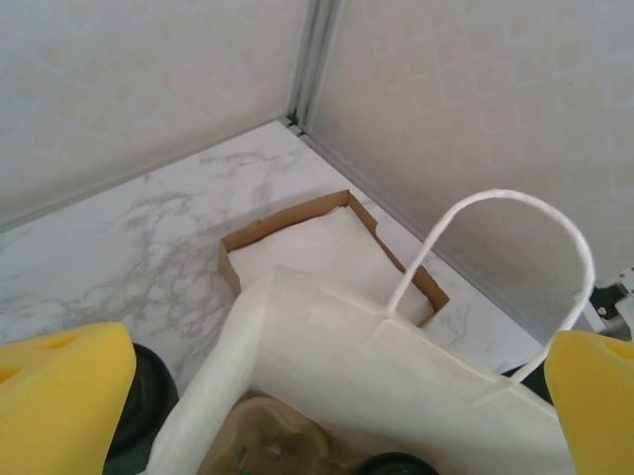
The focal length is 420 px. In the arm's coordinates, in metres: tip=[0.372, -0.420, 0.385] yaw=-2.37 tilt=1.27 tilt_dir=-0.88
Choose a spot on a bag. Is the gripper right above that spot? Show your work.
Bag: pixel (303, 342)
Where the gripper would land: below the image
Offset right in the image ≈ 0.021 m
Offset up in the image ≈ 0.089 m
Image right, in the arm's axes = (cos(yaw), sin(yaw)) = (cos(-2.37), sin(-2.37)) = (-0.717, -0.697)
Image up, in the arm's axes = (-sin(yaw), cos(yaw)) = (0.697, -0.717)
Move = offset right × image right + offset up × image up = 0.021 × (-0.717, -0.697) + 0.089 × (0.697, -0.717) = (0.047, -0.078) m
Target = tip + move = (0.372, -0.420) + (0.047, -0.078) = (0.419, -0.498) m
Distance to move = √(0.047² + (-0.078)²) = 0.091 m
Lined up (within 0.02 m)? 0.091 ≥ 0.02, so no
